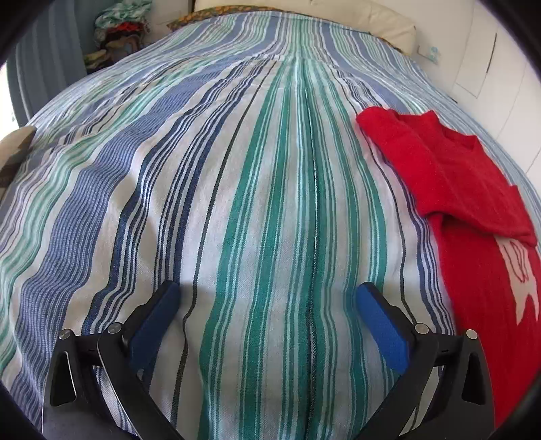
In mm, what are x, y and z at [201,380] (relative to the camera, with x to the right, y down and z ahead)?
(-26, 61, 62)

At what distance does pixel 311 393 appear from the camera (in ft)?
0.203

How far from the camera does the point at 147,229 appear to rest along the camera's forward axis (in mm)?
95

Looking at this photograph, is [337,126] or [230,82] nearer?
[337,126]

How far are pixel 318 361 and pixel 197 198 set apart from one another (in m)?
0.099

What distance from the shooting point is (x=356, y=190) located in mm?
125

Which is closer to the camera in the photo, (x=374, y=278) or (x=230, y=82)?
(x=374, y=278)

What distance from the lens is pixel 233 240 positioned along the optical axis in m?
0.096

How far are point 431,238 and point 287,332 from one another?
0.111 m

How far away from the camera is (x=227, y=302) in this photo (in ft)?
0.266

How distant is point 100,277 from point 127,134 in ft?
0.447

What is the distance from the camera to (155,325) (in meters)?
0.066

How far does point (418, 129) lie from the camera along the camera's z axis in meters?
0.197

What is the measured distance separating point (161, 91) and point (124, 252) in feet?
0.805

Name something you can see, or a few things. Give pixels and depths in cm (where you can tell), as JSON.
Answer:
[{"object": "small red sweater", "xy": [473, 210]}, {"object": "striped bed cover", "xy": [256, 189], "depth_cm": 11.6}]

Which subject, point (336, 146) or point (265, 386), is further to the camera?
point (336, 146)

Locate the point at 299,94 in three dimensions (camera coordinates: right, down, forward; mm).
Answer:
(39, -156, 215)

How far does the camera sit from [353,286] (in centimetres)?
9.0
